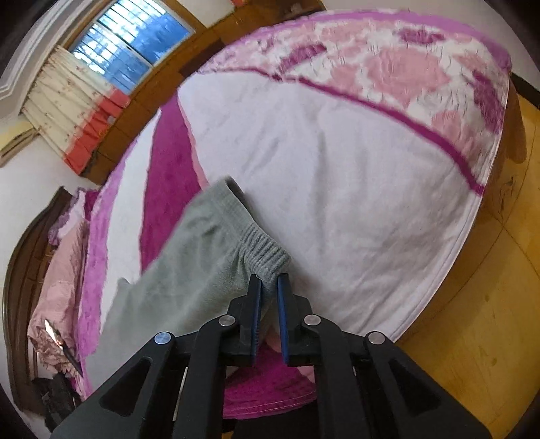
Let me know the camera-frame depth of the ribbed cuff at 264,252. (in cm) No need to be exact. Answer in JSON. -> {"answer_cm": 14}
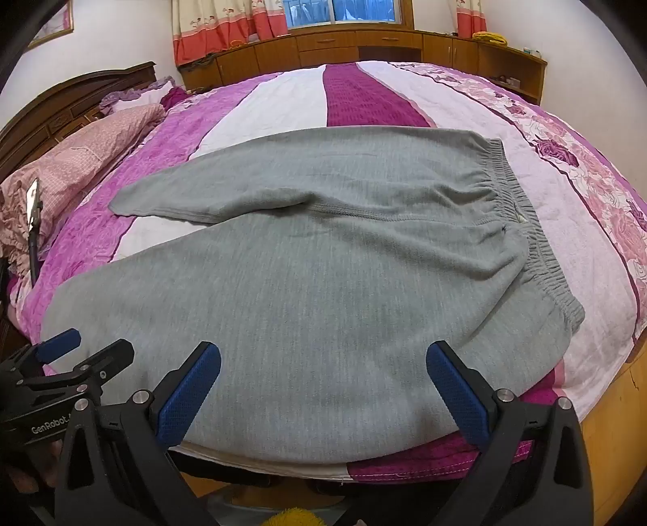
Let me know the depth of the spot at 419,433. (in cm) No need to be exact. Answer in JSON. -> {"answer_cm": 11}
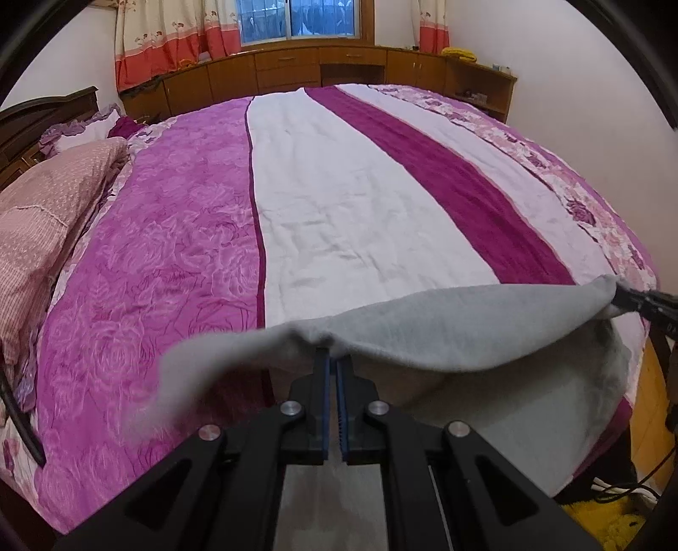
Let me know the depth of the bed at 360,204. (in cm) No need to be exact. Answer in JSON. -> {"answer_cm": 38}
